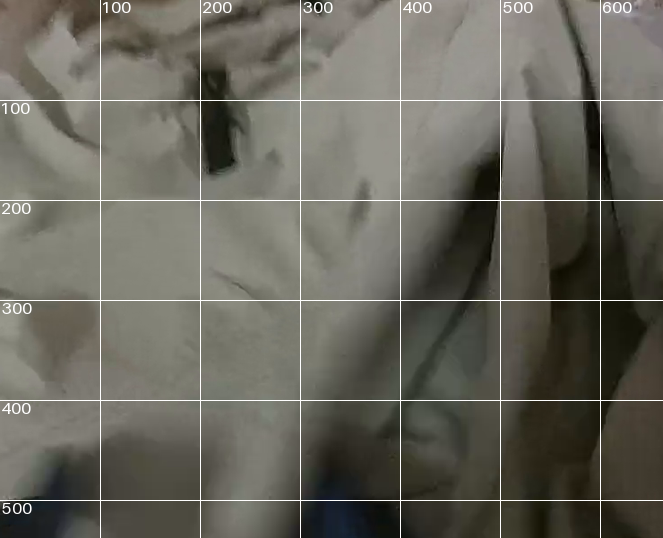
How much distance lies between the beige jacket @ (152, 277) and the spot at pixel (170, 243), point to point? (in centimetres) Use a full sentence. A straight line from the beige jacket @ (152, 277) to the spot at pixel (170, 243) would be 1.5 centimetres long.
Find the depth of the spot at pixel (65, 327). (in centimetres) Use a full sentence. From where the picture was taken, the spot at pixel (65, 327) is about 14.0 centimetres away.
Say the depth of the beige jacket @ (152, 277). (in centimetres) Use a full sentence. The scene depth at the beige jacket @ (152, 277) is 16.3 centimetres.
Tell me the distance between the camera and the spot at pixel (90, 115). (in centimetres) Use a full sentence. The spot at pixel (90, 115) is at a depth of 20.1 centimetres.
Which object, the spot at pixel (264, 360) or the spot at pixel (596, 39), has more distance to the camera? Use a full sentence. Of the spot at pixel (264, 360) and the spot at pixel (596, 39), the one with the larger depth is the spot at pixel (264, 360).
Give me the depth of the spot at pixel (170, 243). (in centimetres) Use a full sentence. The distance from the camera to the spot at pixel (170, 243) is 17.2 centimetres.
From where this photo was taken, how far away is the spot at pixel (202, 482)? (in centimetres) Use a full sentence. Measured from the camera, the spot at pixel (202, 482) is 11.4 centimetres away.
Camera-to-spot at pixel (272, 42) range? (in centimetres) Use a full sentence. The depth of the spot at pixel (272, 42) is 24.7 centimetres.
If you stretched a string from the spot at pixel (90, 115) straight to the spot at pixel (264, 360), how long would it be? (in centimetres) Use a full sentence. The spot at pixel (90, 115) and the spot at pixel (264, 360) sit about 13.1 centimetres from each other.
